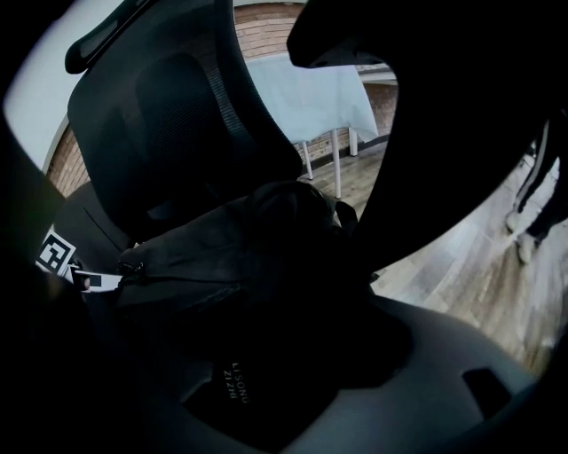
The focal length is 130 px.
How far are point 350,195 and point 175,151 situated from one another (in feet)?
2.917

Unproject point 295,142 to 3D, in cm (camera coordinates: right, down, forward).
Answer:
(3.1, -26.9, 39.6)

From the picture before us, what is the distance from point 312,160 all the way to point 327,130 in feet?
2.410

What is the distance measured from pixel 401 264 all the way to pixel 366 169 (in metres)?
0.775

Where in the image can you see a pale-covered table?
(311,98)

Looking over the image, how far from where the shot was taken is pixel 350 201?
784mm

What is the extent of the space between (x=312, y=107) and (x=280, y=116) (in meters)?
0.119

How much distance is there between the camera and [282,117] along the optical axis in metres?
0.341

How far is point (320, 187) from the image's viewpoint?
95.7 cm

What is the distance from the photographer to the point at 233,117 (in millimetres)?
155

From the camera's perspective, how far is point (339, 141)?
110.1cm

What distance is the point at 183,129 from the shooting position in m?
0.147

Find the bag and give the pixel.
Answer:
[232,258]

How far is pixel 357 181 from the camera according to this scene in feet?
2.929

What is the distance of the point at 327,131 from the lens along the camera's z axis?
0.423 m

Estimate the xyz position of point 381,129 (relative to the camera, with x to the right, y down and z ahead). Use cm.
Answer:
(106.3, -105.7, 111.5)
